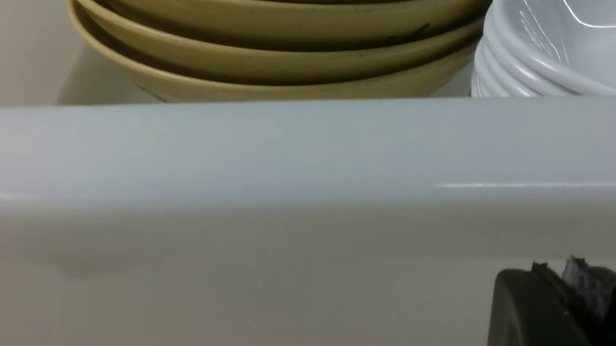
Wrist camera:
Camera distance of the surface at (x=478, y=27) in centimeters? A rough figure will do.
Maybe 29 centimetres.
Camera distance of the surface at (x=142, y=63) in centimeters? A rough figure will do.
Maybe 29 centimetres.
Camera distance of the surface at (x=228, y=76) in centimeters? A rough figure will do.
Maybe 27 centimetres.
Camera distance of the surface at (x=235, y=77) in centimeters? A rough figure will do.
Maybe 27 centimetres.
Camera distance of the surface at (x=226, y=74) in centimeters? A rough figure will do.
Maybe 27 centimetres.
